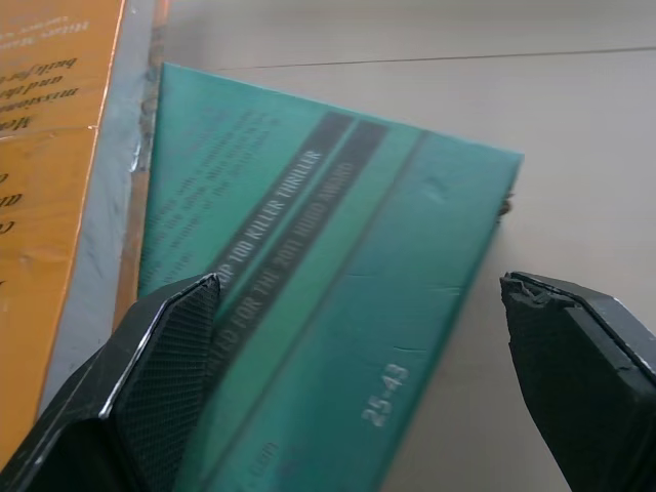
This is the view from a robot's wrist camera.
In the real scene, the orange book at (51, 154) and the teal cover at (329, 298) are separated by 8.8 cm, point to point.
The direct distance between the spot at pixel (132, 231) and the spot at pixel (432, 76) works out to 12.1 cm.
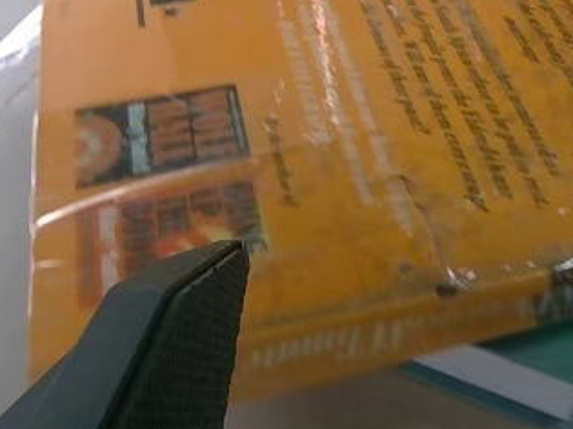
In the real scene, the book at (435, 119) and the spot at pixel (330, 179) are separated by 3.3 cm, point to point.
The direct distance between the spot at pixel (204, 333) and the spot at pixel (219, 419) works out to 1.2 cm.
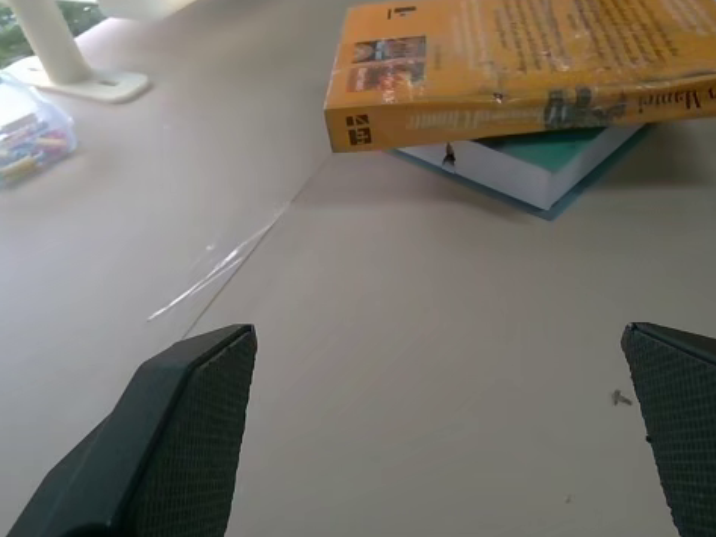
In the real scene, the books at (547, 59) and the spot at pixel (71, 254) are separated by 28.9 cm, point to point.
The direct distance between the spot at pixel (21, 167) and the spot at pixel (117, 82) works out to 12.8 cm.
